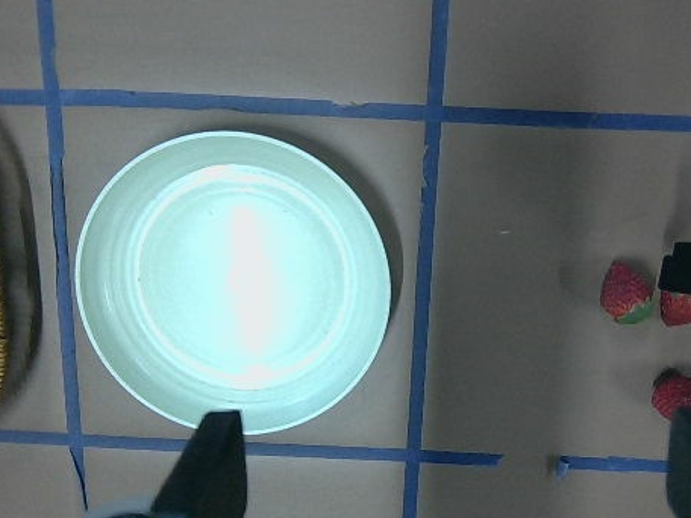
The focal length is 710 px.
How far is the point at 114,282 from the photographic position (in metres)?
0.470

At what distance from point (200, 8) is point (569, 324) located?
0.307m

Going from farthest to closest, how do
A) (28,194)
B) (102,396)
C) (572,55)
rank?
(102,396)
(28,194)
(572,55)

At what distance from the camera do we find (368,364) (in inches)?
17.83

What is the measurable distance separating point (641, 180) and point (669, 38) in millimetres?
87

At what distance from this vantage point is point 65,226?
476mm

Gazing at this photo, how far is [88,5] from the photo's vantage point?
44.0 centimetres

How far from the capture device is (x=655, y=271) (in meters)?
0.448

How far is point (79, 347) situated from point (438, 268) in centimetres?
24.9

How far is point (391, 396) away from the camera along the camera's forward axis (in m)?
0.486

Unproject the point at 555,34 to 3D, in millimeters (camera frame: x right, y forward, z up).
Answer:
(126, 418, 136)

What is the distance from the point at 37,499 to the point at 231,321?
0.204 m

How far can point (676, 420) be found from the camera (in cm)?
13.7

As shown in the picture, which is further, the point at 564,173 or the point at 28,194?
the point at 28,194

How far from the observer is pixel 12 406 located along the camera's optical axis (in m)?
0.513

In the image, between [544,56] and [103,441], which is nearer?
[544,56]

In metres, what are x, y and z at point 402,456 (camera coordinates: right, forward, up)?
(0.040, 0.497, -0.139)

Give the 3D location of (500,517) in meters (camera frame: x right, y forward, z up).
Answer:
(0.112, 0.502, -0.186)

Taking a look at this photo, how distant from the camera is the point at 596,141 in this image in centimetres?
43.1

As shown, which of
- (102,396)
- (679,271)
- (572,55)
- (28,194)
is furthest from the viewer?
(102,396)

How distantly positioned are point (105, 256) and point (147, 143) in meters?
0.077

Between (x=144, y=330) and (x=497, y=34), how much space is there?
29.5cm

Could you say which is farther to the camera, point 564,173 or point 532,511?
point 532,511
